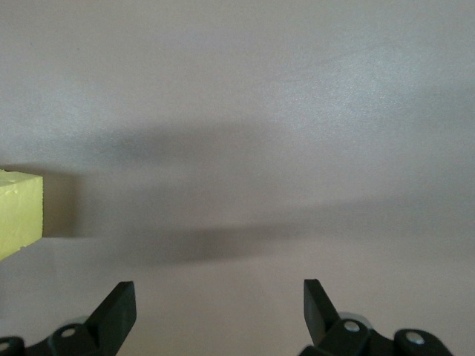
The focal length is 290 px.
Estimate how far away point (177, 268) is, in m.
0.26
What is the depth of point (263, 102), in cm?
23.0
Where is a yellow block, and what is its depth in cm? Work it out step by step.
Pixel: (20, 188)
Endpoints: (21, 173), (21, 247)
Size in the image = 247 - 173 = 74 px
True size ≈ 6.2 cm
Depth = focal length × true size / size in the image = 290 × 6.2 / 74 = 24.3 cm
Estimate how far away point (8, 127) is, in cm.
24.2
